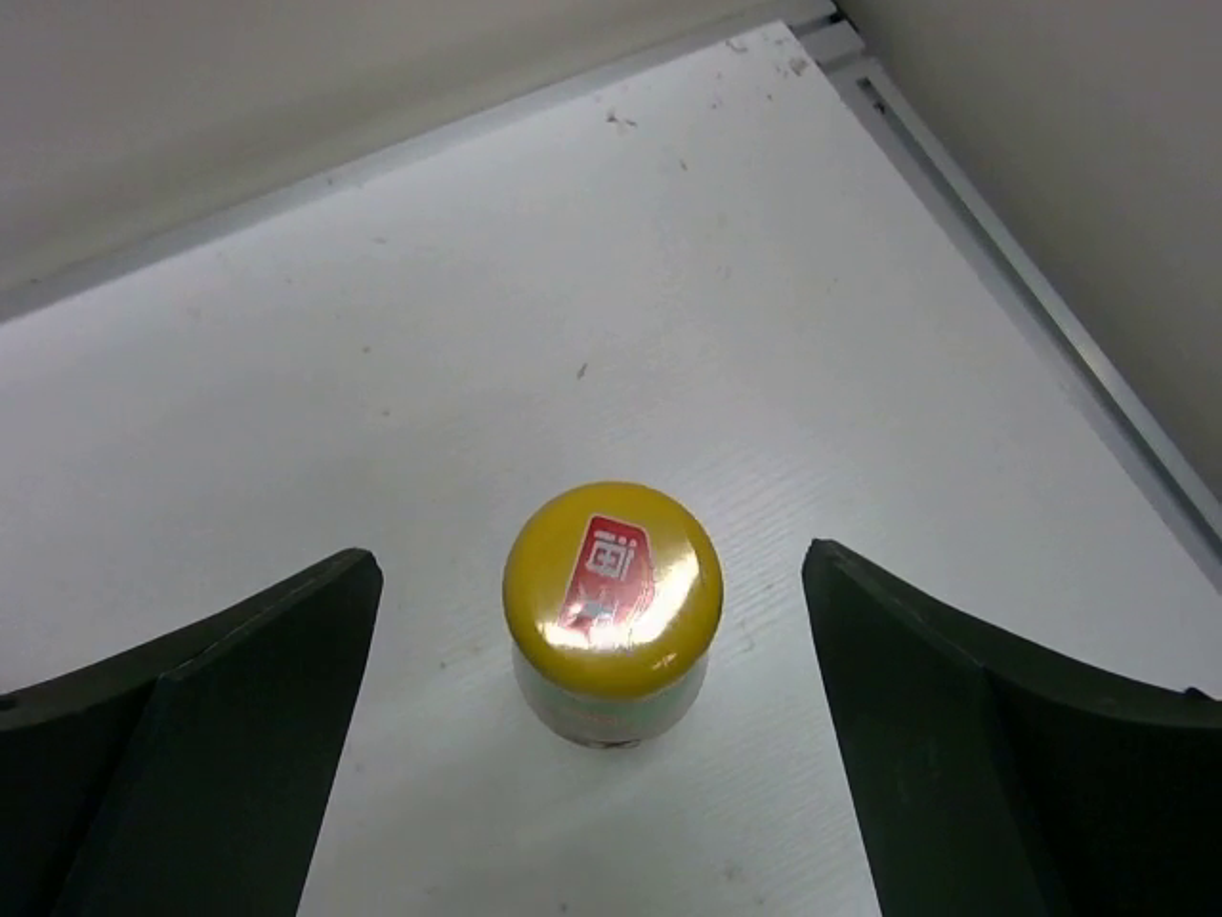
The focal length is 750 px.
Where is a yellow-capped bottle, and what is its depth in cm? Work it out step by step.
Position in the image: (613, 572)
Edge pixels: (506, 614), (720, 614)
Apparent span = 720 − 506 = 214 px
Real span ≈ 3.2 cm
Distance from the camera = focal length × real span ÷ apparent span = 750 × 3.2 ÷ 214 = 11.2 cm
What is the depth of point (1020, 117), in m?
0.362
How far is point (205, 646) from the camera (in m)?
0.093
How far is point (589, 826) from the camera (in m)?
0.271
